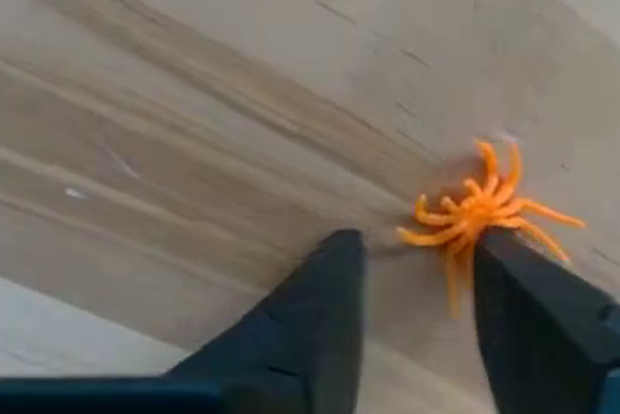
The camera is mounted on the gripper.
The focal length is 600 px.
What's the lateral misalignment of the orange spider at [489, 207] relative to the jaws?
1.0 cm right.
